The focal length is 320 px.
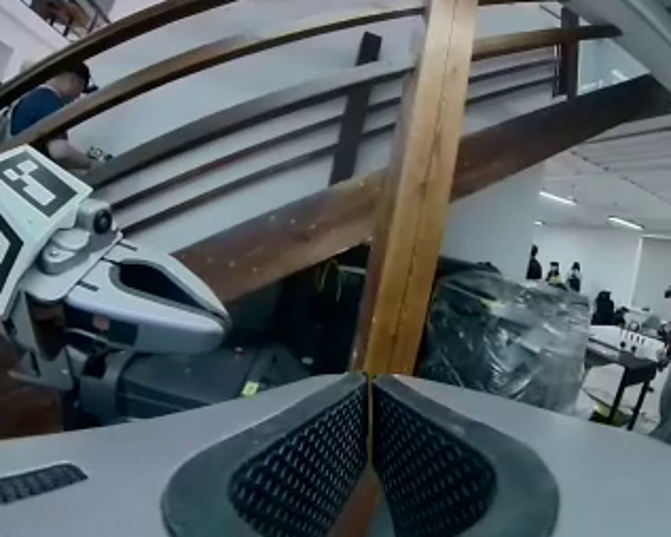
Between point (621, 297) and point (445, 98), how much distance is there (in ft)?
20.552

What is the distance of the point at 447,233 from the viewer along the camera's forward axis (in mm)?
2369

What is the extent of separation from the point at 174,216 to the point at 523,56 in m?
3.337

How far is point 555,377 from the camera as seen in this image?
1.168 m

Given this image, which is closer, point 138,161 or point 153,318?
point 153,318

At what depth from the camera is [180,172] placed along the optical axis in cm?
200.4

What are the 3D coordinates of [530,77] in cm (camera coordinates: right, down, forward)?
(184.5, -179.0, 235.2)

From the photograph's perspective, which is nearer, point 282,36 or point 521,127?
point 282,36

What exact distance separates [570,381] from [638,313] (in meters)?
5.134

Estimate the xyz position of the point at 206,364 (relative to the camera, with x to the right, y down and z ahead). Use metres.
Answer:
(-0.400, 0.303, 0.971)

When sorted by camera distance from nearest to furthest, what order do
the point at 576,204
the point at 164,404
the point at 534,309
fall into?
1. the point at 164,404
2. the point at 534,309
3. the point at 576,204

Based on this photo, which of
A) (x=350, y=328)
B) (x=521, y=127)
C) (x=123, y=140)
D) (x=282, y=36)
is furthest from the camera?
(x=123, y=140)

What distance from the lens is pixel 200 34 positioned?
1.783 meters

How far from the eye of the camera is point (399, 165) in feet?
2.698

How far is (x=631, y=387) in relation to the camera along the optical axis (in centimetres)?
199.4

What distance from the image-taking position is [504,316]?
110.3 centimetres

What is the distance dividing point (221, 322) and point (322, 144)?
2133 mm

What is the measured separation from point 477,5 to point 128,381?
1.512 meters

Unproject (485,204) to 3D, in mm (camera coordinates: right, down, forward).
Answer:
(1243, -514, 2422)

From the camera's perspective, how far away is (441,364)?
1356 mm

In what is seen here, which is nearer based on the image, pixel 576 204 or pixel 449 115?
pixel 449 115

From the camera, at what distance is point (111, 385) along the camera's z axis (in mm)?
783

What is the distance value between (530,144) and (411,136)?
1.923ft
